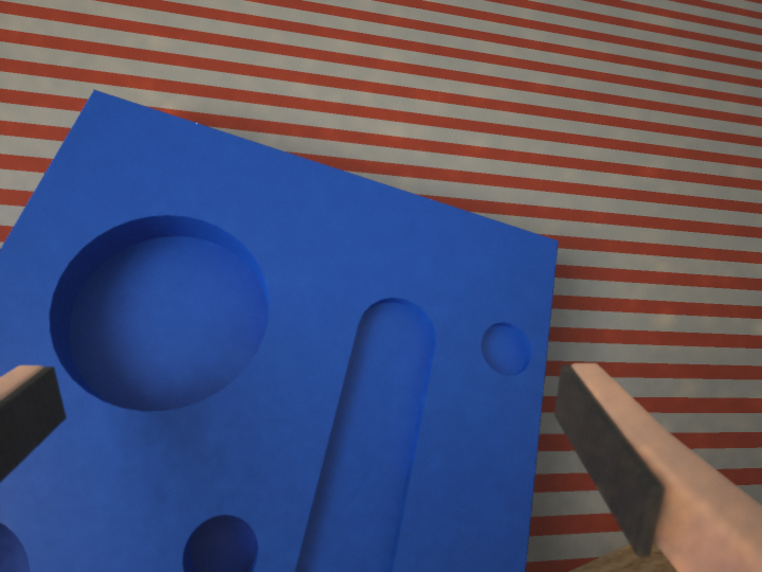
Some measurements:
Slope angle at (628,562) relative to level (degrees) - 90°
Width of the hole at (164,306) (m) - 0.054 m
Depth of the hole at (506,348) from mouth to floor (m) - 0.003 m
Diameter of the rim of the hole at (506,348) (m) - 0.016 m
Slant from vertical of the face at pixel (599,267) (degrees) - 90°
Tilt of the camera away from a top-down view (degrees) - 23°
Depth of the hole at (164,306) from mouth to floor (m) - 0.014 m
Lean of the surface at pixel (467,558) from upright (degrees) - 90°
